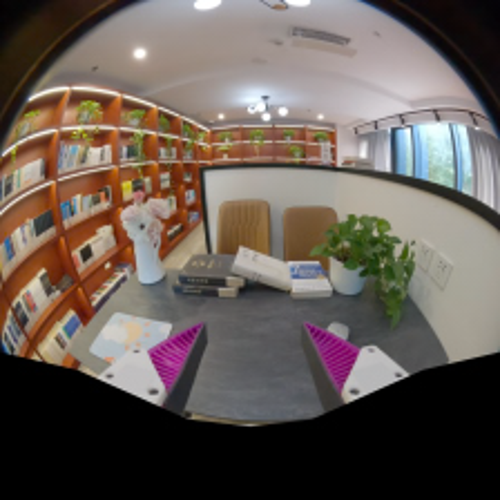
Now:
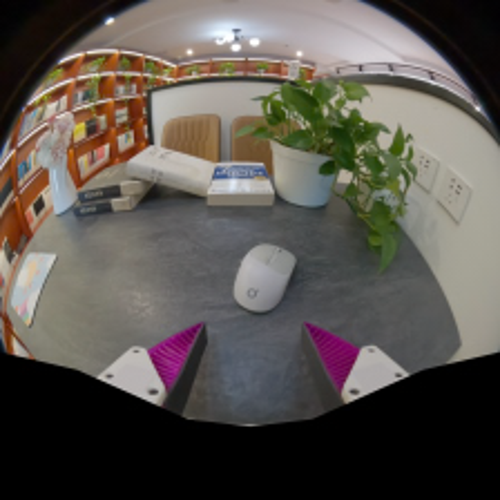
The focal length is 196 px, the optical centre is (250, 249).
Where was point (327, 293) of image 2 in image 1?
[364, 344]
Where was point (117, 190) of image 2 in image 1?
[222, 282]
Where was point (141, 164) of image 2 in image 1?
[244, 266]
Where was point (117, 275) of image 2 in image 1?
[249, 343]
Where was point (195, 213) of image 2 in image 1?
[285, 303]
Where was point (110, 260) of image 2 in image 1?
[238, 333]
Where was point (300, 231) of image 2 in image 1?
[348, 312]
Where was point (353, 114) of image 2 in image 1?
[380, 238]
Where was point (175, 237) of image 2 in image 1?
[279, 320]
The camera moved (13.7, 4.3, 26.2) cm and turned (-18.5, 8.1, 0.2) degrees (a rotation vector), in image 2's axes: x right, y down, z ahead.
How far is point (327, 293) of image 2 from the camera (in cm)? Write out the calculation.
In image 1: (364, 344)
Lens distortion: too large to triangulate
Depth ≈ 25.0 cm
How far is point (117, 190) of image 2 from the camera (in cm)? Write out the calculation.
In image 1: (222, 282)
Lens distortion: too large to triangulate
Depth ≈ 37.2 cm
